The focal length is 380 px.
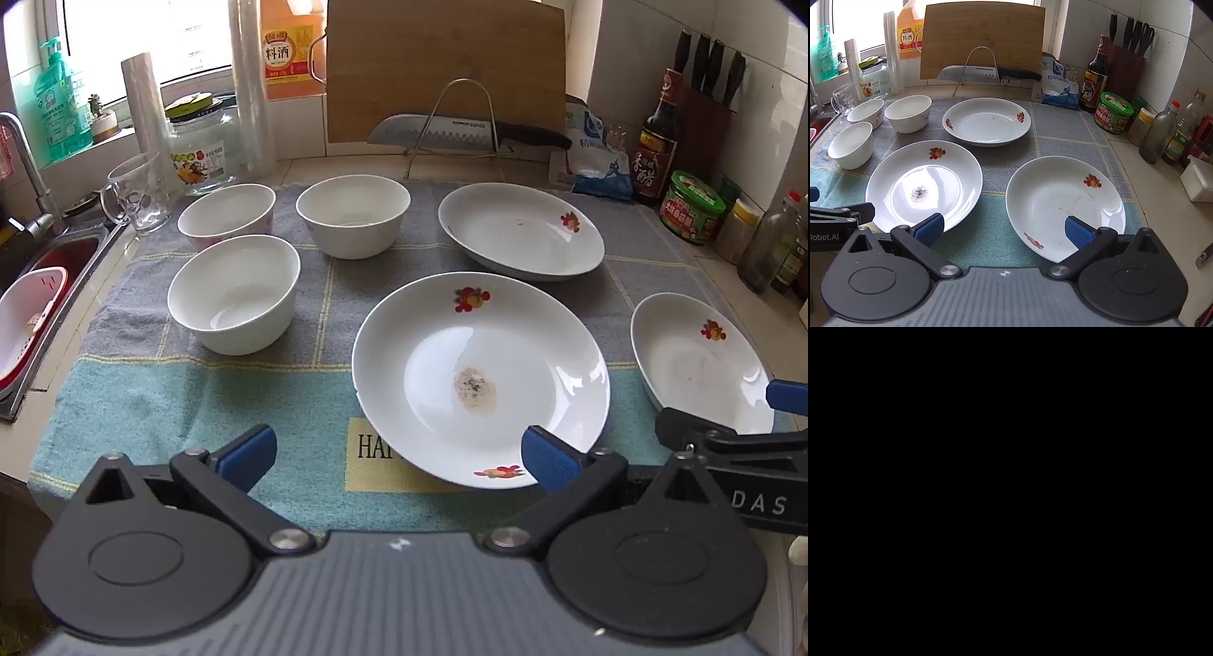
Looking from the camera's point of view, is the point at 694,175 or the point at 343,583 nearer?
the point at 343,583

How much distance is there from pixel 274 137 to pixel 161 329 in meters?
0.356

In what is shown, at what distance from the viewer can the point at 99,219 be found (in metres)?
0.424

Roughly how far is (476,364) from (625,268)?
0.763 ft

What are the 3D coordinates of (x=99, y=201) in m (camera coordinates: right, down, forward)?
(-0.535, -0.245, 0.462)

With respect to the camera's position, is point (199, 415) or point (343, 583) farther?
point (199, 415)

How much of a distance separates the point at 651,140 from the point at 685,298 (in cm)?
29.2

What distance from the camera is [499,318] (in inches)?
11.41

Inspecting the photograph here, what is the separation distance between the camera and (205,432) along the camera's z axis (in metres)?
0.221

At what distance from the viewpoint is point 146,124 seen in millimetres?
363

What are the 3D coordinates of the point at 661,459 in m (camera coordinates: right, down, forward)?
(0.187, 0.086, 0.216)

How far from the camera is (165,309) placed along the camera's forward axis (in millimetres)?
289

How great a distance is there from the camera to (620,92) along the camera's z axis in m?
0.430

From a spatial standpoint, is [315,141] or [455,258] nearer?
[455,258]

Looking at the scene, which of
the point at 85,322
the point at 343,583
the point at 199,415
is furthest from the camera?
the point at 85,322

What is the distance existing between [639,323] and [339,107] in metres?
0.417

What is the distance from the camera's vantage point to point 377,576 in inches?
1.98

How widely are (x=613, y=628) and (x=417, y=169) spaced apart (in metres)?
0.525

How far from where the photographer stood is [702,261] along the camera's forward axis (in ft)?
1.270

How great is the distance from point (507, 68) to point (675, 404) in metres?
0.449

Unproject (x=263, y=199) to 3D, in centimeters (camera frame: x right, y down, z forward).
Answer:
(-14.3, -14.3, 34.6)

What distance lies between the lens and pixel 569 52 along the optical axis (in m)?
0.451

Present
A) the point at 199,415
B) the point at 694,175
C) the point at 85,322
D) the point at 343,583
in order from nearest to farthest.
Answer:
the point at 343,583 → the point at 199,415 → the point at 85,322 → the point at 694,175
